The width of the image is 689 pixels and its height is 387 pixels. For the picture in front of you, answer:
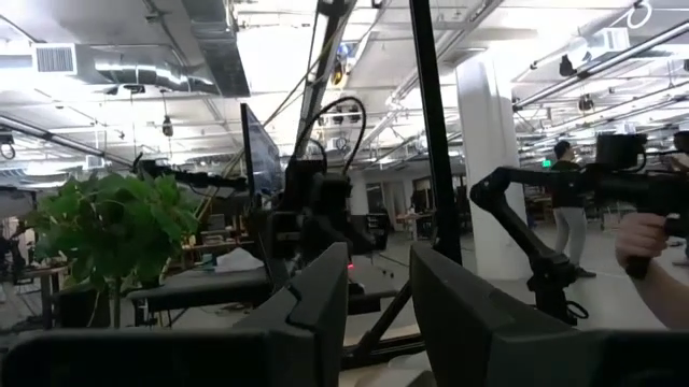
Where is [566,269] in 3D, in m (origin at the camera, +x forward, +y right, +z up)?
(0.770, 0.488, -0.162)

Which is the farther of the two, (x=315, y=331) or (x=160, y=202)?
(x=160, y=202)

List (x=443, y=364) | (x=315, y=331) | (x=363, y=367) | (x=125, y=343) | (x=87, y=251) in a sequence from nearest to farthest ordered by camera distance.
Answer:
(x=125, y=343)
(x=315, y=331)
(x=443, y=364)
(x=87, y=251)
(x=363, y=367)

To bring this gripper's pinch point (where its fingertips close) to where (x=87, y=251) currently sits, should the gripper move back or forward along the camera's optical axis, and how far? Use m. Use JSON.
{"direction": "forward", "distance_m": 0.357}

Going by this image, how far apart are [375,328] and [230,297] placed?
48.3 centimetres

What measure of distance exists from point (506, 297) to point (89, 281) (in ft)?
1.827

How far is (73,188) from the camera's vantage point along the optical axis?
485 millimetres

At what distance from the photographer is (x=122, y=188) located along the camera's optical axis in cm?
50.2

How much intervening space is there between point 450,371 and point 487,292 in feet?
0.064

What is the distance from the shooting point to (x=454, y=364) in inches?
2.85

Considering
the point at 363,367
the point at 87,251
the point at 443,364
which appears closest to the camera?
the point at 443,364

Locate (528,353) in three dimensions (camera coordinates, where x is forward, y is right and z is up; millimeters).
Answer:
(48, 25, -22)

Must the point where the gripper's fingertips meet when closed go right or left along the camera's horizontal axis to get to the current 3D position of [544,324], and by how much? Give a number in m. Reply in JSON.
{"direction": "right", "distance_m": 0.023}

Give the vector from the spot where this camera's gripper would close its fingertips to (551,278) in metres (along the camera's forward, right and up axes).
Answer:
(0.664, 0.447, -0.165)

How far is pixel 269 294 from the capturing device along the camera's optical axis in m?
1.014

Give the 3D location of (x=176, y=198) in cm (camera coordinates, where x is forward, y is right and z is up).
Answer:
(54.1, -26.7, -0.2)

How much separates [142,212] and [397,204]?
14.231ft

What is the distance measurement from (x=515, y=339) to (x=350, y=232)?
0.442 m

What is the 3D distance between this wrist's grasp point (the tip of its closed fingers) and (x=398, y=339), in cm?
74.3

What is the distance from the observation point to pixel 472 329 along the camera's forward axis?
0.064 meters

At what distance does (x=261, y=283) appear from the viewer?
101.9 cm

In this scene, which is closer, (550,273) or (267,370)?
(267,370)

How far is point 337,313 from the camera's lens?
78 mm

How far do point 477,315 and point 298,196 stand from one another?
507 mm

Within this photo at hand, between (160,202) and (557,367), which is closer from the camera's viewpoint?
(557,367)

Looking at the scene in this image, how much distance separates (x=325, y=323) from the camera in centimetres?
6.3

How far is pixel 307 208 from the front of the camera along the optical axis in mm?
550
